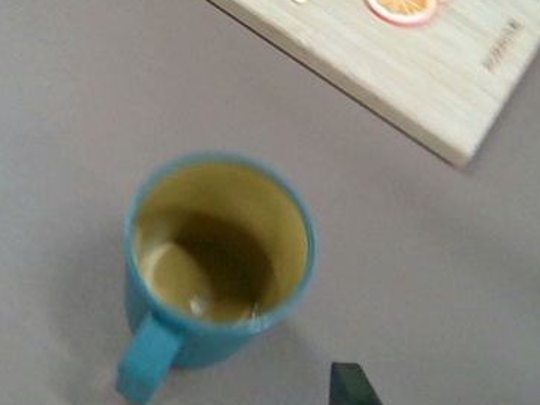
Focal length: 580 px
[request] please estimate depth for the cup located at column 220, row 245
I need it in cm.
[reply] 34 cm
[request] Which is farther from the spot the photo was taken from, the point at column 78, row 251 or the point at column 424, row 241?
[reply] the point at column 424, row 241
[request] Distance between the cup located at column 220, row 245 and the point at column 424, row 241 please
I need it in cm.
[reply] 14 cm
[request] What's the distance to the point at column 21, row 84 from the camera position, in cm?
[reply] 36 cm
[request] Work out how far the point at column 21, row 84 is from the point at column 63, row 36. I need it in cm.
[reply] 5 cm
